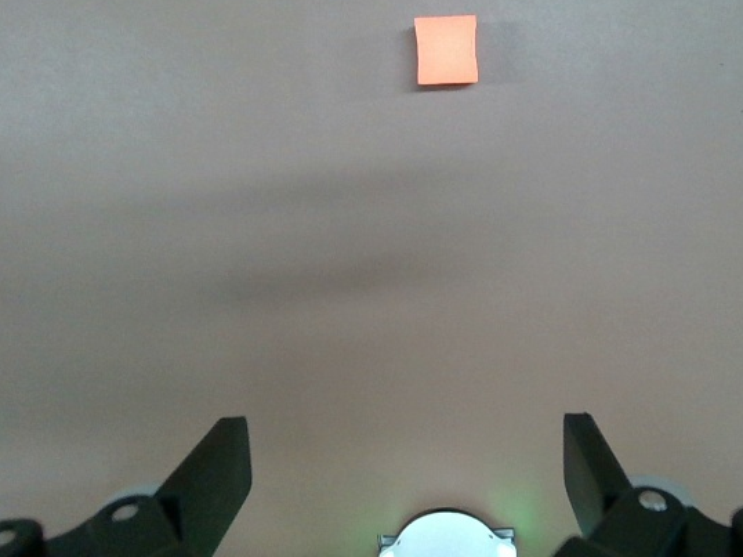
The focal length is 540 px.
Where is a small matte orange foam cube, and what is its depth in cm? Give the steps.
Pixel: (446, 38)
Endpoints: (445, 17), (447, 83)
Apparent span = sqrt((447 - 445)^2 + (83 - 17)^2) = 66 px
Real span ≈ 6.4 cm
Depth = focal length * real span / apparent span = 540 * 6.4 / 66 = 52.4 cm
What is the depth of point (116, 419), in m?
0.685
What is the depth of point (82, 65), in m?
0.579
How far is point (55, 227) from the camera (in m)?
0.624
